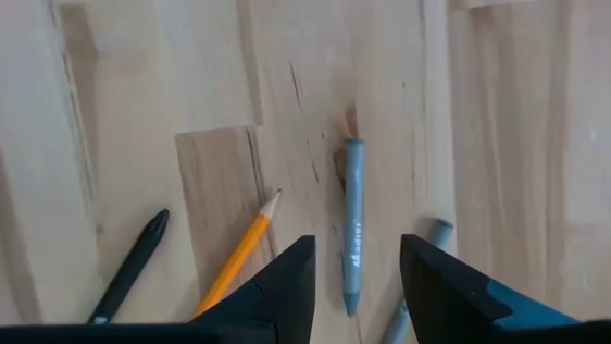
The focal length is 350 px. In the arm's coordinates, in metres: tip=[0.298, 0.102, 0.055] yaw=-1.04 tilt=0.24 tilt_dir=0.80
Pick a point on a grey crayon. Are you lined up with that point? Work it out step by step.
Grey crayon: at (351, 225)
Spot straight below the gripper: (359, 210)
Offset right in the picture ≈ -0.003 m
Offset up in the picture ≈ -0.007 m
Picture right, in the arm's axes = (cos(yaw), sin(yaw)) = (cos(-1.04), sin(-1.04)) = (0.506, -0.862)
Picture up, in the arm's axes = (-sin(yaw), cos(yaw)) = (0.862, 0.506)
Move = offset right × picture right + offset up × picture up = -0.003 × (0.506, -0.862) + (-0.007) × (0.862, 0.506) = (-0.008, -0.001) m
Goal = tip + move = (0.298, 0.102) + (-0.008, -0.001) = (0.290, 0.101) m
Distance to move = √((-0.008)² + (-0.001)²) = 0.008 m
Lined up (within 0.02 m)? 0.008 < 0.02, so yes
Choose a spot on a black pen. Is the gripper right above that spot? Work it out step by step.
Black pen: at (129, 266)
Spot straight below the gripper: (359, 210)
Offset right in the picture ≈ -0.113 m
Offset up in the picture ≈ -0.028 m
Picture right, in the arm's axes = (cos(yaw), sin(yaw)) = (cos(-1.04), sin(-1.04)) = (0.506, -0.862)
Picture up, in the arm's axes = (-sin(yaw), cos(yaw)) = (0.862, 0.506)
Move = offset right × picture right + offset up × picture up = -0.113 × (0.506, -0.862) + (-0.028) × (0.862, 0.506) = (-0.081, 0.083) m
Goal = tip + move = (0.298, 0.102) + (-0.081, 0.083) = (0.217, 0.185) m
Distance to move = √((-0.081)² + 0.083²) = 0.116 m
Lined up (within 0.02 m)? 0.116 ≥ 0.02, so no
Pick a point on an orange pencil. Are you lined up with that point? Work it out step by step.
Orange pencil: at (237, 254)
Spot straight below the gripper: (359, 210)
Offset right in the picture ≈ -0.059 m
Offset up in the picture ≈ -0.021 m
Picture right, in the arm's axes = (cos(yaw), sin(yaw)) = (cos(-1.04), sin(-1.04)) = (0.506, -0.862)
Picture up, in the arm's axes = (-sin(yaw), cos(yaw)) = (0.862, 0.506)
Move = offset right × picture right + offset up × picture up = -0.059 × (0.506, -0.862) + (-0.021) × (0.862, 0.506) = (-0.048, 0.040) m
Goal = tip + move = (0.298, 0.102) + (-0.048, 0.040) = (0.250, 0.142) m
Distance to move = √((-0.048)² + 0.040²) = 0.062 m
Lined up (within 0.02 m)? 0.062 ≥ 0.02, so no
